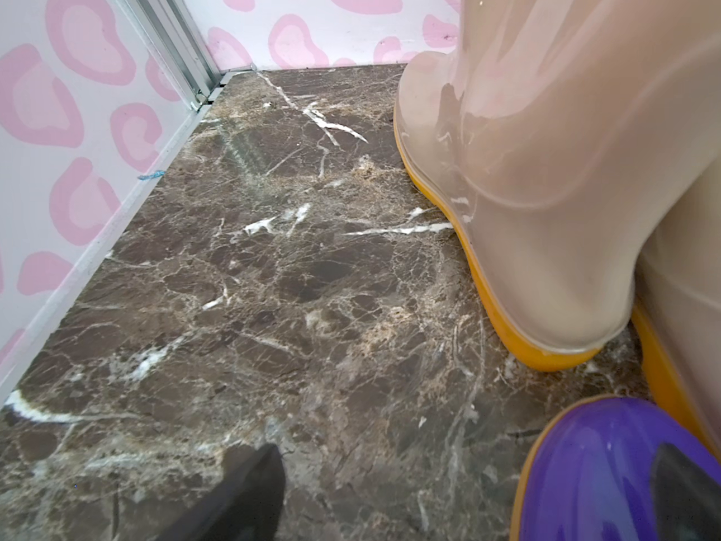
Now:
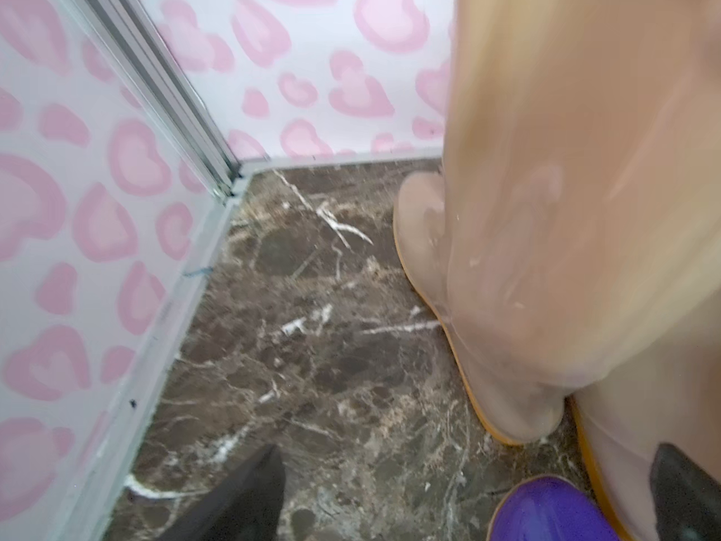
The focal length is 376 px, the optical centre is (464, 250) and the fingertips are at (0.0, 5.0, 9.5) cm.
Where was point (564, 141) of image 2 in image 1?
out of view
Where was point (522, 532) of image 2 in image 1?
[580, 478]
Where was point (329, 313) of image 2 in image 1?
[306, 212]
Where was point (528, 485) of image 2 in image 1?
[585, 408]
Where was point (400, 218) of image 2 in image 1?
[401, 106]
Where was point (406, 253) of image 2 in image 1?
[408, 140]
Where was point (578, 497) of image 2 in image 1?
[666, 423]
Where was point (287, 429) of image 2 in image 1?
[234, 342]
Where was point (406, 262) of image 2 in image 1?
[408, 153]
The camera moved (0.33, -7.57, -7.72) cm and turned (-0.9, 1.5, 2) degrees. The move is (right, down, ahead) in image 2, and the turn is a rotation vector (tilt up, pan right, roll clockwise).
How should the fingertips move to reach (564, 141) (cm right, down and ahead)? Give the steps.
Same point in image 1: out of view, so can't triangulate
Depth by eye ≈ 11.6 cm
Right of the camera ≈ 3.1 cm
Down from the camera ≈ -3.1 cm
From the fingertips = (right, down, depth) − fingertips = (3.1, -3.1, 11.6) − (0.0, 5.0, 9.5) = (3.1, -8.1, 2.1) cm
Between the fingers? no
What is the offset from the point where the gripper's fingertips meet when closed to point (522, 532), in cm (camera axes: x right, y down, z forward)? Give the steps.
Same point in image 1: (580, 478)
Lens distortion: small, but non-square pixels can throw off triangulation
Depth by eye ≈ 19.1 cm
Right of the camera ≈ 3.0 cm
Down from the camera ≈ 13.5 cm
From the fingertips = (right, down, depth) − fingertips = (3.0, 13.5, 19.1) − (0.0, 5.0, 9.5) = (3.0, 8.5, 9.6) cm
Between the fingers? no
